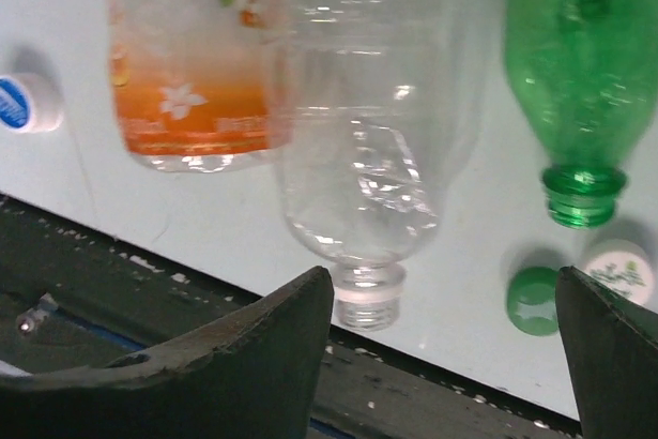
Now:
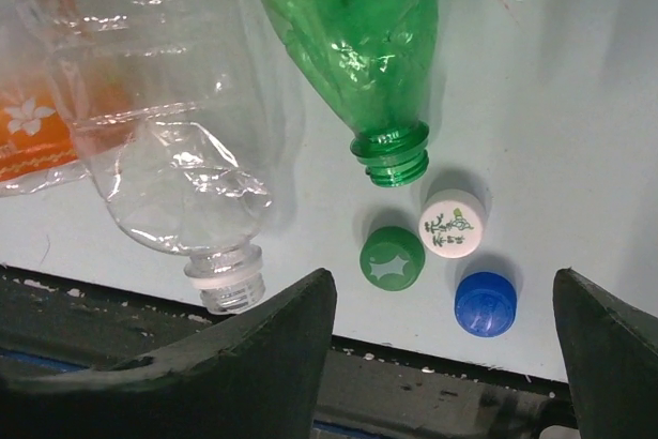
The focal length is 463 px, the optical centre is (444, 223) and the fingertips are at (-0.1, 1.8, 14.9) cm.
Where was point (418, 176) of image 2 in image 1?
[602, 224]
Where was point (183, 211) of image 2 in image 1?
[351, 217]
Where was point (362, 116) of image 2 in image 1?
[564, 150]
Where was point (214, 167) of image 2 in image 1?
[394, 178]
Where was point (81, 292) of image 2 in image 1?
[187, 279]
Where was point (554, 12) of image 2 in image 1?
out of view
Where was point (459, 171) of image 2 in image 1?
[634, 223]
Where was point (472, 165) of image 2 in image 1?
[651, 219]
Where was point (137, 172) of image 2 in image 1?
[321, 170]
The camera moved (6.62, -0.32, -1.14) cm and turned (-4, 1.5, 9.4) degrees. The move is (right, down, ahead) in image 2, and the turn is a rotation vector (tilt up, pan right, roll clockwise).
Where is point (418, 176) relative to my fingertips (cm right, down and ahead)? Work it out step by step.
Same point in image 1: (602, 224)
Lens distortion: small
Without the rotation = (602, 224) rotated by (4, -1.5, -9.4) degrees = (585, 167)
Disparity in x = 585 - 418 = 167 px
Pixels from centre = 585 - 444 = 141 px
Depth = (focal length * move right - pixels from centre * move ahead) / disparity = (463 * 6.62 - 141 * (-1.14)) / 167 = (3065.06 - (-160.74)) / 167 = 3225.8 / 167 = 19.3 cm
Right of the camera = (x - centre x) * depth / focal length = (418 - 444) * 19.3 / 463 = -1.1 cm
Down from the camera = (y - centre y) * depth / focal length = (176 - 223) * 19.3 / 463 = -2.0 cm
From the fingertips = (right, down, depth) - fingertips = (-1.1, -2.0, 19.3) - (-0.1, 1.8, 14.9) = (-1.0, -3.8, 4.4) cm
Would closing now pinch that exact spot? no
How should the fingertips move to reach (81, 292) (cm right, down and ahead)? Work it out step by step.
Same point in image 1: (187, 279)
Lens distortion: small
Without the rotation = (187, 279) rotated by (4, -1.5, -9.4) degrees = (184, 289)
Disparity in x = 184 - 81 = 103 px
Pixels from centre = 184 - 444 = -260 px
Depth = (focal length * move right - pixels from centre * move ahead) / disparity = (463 * 6.62 - (-260) * (-1.14)) / 103 = (3065.06 - 296.4) / 103 = 2768.66 / 103 = 26.9 cm
Right of the camera ≈ -21.5 cm
Down from the camera ≈ 4.1 cm
From the fingertips = (right, down, depth) - fingertips = (-21.5, 4.1, 26.9) - (-0.1, 1.8, 14.9) = (-21.4, 2.3, 12.0) cm
Would closing now pinch that exact spot? no
